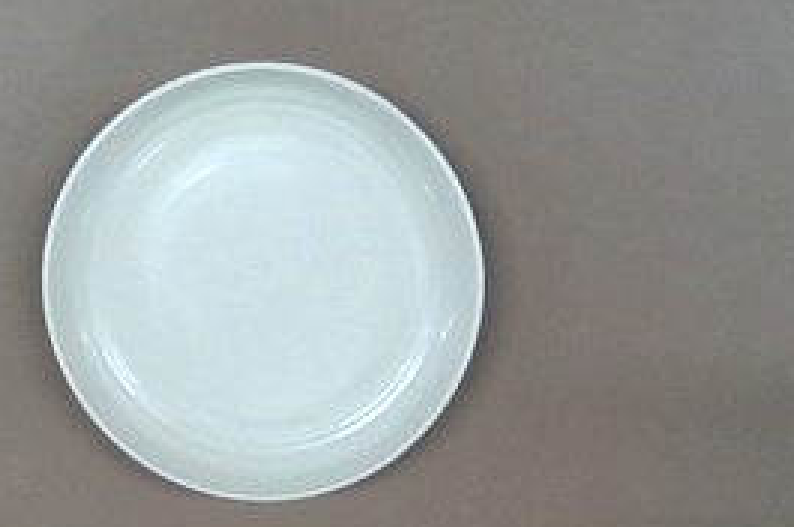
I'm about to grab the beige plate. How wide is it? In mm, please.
approx. 201 millimeters

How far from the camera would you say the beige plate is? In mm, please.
approx. 541 millimeters

